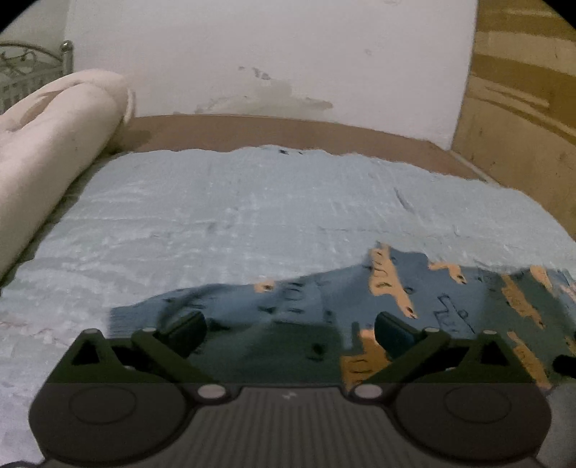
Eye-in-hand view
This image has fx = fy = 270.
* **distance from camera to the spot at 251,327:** 7 inches
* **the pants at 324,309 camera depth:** 8 inches
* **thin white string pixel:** not in this picture
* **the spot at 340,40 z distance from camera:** 39 inches
